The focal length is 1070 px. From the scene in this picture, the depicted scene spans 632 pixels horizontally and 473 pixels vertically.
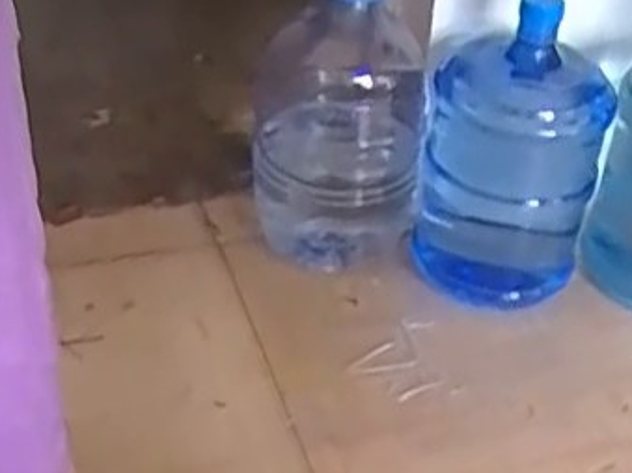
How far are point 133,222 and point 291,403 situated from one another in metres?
0.392

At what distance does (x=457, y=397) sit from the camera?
1378 millimetres

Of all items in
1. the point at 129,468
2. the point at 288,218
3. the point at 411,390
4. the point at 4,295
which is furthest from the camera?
the point at 288,218

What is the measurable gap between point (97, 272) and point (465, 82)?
21.82 inches

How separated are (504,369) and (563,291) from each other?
179mm

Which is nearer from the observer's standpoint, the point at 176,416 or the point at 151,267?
the point at 176,416

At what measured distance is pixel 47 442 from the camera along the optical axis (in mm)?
580

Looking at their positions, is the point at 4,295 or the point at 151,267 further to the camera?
the point at 151,267

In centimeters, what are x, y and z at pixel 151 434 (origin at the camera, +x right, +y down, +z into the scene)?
(-19.1, 23.2, 126.9)

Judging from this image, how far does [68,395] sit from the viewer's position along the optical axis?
132.4 centimetres

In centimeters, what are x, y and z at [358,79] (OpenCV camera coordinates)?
(5.6, -20.4, 139.3)

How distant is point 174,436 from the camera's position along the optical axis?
1270 mm

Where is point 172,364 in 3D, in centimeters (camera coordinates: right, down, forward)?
(-18.0, 16.1, 137.0)

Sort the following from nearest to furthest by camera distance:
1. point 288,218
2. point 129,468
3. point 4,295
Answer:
1. point 4,295
2. point 129,468
3. point 288,218

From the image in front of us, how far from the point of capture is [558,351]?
144.0 cm

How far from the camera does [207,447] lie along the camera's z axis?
126.8cm

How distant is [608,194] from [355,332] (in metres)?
0.439

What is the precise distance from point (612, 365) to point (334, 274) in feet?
1.337

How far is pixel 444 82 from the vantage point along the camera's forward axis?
1442mm

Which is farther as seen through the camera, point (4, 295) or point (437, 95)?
point (437, 95)

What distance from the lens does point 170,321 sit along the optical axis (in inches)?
55.38

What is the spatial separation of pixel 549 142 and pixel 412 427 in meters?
0.400

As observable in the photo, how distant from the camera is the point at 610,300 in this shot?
1.515m
